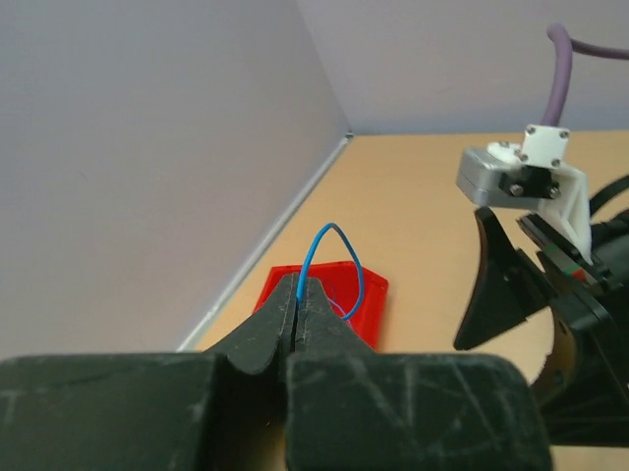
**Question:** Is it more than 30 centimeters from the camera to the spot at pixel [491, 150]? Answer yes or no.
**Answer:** no

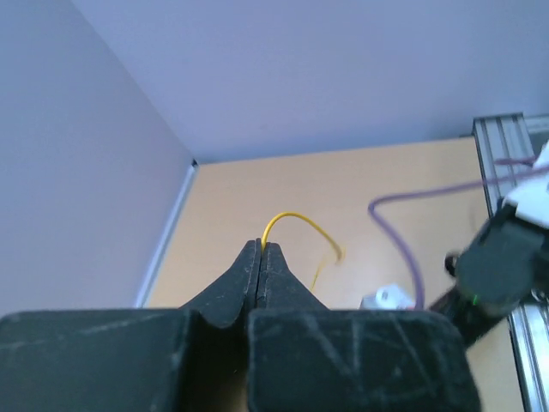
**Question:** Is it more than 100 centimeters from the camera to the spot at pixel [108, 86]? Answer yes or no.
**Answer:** no

